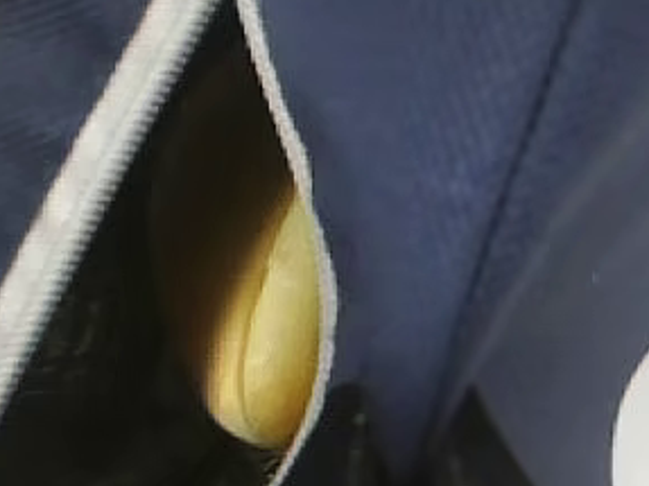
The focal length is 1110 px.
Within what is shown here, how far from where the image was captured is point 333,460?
98 millimetres

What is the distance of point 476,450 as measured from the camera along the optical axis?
0.099 m

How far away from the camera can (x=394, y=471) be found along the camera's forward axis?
0.344 ft

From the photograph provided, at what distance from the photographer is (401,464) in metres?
0.105

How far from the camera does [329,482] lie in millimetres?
95
